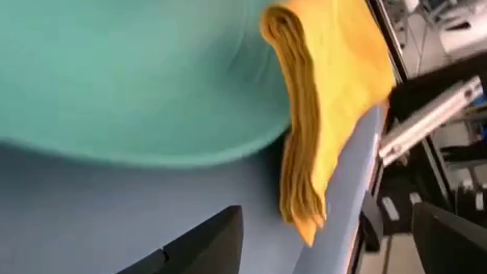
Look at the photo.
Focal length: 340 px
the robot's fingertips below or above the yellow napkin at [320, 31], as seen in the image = below
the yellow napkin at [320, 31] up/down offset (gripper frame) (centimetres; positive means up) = +6
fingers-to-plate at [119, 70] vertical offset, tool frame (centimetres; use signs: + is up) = +4
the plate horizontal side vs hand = left
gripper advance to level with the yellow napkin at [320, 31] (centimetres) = 8
